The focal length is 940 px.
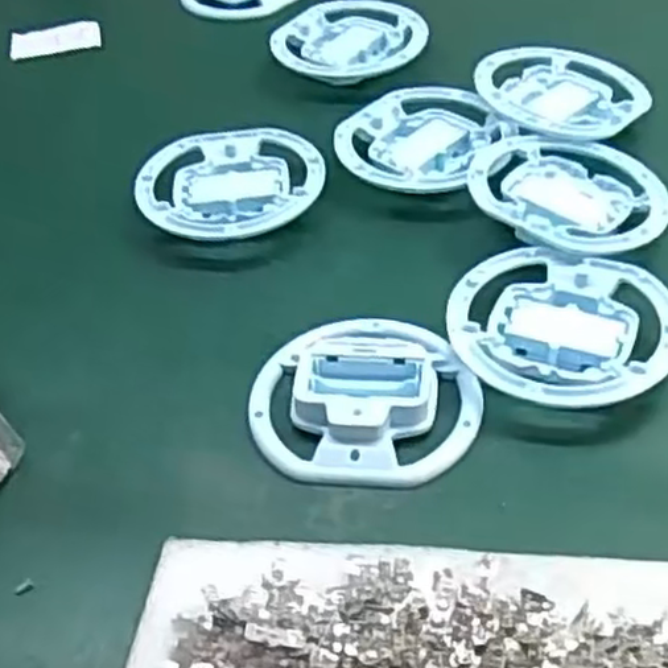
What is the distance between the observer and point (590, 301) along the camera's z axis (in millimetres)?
459

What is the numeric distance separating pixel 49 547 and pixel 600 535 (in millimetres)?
231

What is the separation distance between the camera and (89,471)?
424 mm

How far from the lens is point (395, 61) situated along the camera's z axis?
0.663 m

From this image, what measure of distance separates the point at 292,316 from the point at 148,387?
0.277 feet

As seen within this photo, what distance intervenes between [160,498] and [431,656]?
146 mm

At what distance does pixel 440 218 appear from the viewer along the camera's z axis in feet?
1.727

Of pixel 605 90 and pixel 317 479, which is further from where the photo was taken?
pixel 605 90

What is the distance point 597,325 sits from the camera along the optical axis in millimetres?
449

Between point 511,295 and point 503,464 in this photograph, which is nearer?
point 503,464

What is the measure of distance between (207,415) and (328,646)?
15.0cm

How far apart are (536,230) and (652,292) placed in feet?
0.232

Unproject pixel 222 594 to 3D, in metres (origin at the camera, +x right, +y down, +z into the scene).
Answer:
(-0.042, 0.097, 0.348)

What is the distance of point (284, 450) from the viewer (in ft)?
1.367

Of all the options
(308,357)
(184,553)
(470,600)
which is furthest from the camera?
(308,357)

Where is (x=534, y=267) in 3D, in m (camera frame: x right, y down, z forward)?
(0.101, -0.034, 0.475)

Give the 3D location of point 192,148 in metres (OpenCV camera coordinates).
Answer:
(-0.087, -0.113, 0.584)

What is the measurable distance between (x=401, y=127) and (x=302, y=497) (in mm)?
285

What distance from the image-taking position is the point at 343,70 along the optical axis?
0.659m

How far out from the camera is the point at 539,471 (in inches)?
15.76

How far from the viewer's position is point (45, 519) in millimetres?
407

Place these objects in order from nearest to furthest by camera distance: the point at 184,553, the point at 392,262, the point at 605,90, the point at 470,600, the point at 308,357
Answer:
the point at 470,600 < the point at 184,553 < the point at 308,357 < the point at 392,262 < the point at 605,90

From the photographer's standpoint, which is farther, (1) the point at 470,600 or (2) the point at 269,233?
(2) the point at 269,233
